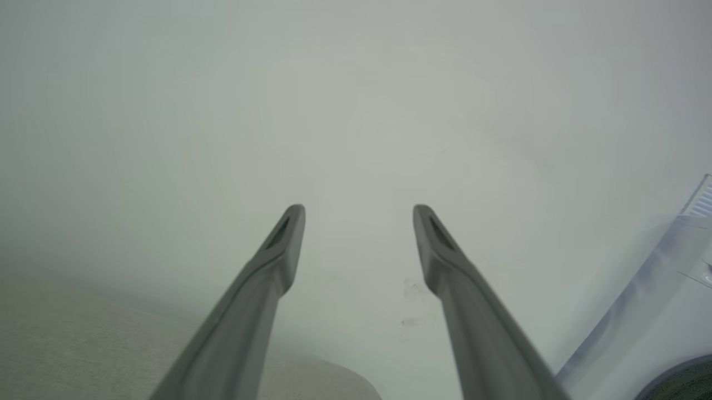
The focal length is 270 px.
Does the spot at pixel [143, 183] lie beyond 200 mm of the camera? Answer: Yes
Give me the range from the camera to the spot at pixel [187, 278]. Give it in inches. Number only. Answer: 20.0
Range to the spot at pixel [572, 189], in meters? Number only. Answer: 0.532
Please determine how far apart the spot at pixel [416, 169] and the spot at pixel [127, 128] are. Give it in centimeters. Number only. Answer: 48.6
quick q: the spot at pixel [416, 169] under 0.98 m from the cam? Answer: Yes
